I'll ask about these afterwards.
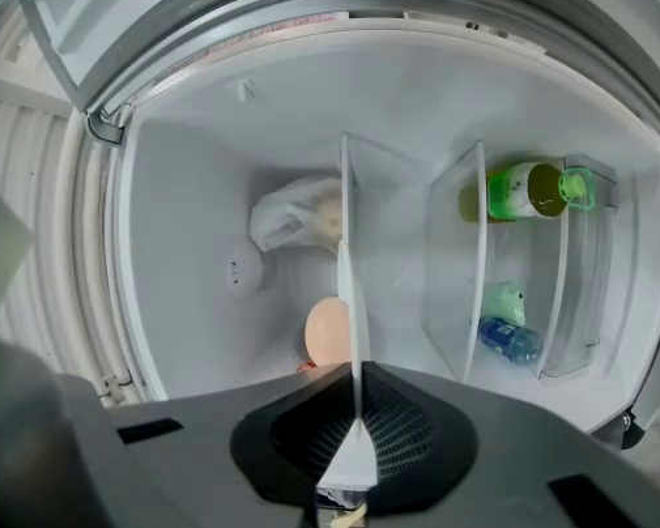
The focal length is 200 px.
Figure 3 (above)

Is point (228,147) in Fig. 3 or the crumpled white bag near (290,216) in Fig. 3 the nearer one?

Point (228,147) in Fig. 3

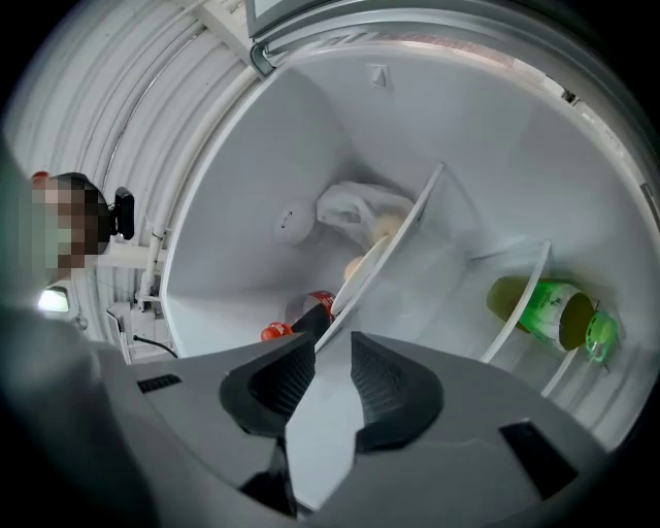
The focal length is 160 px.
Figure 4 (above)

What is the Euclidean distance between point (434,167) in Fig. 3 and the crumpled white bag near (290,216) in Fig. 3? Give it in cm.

Approximately 30.0 centimetres

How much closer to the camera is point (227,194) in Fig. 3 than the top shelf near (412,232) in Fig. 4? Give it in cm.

12.2 centimetres

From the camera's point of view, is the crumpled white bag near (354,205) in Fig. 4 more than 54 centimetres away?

No

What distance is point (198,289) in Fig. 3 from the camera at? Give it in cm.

Approximately 27.3 centimetres

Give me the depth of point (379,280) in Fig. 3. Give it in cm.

Approximately 54.7 centimetres

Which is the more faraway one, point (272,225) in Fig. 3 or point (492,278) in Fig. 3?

Point (492,278) in Fig. 3

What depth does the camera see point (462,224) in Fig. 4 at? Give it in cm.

Approximately 26.5 centimetres

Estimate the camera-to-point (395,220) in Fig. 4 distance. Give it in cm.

Approximately 29.8 centimetres

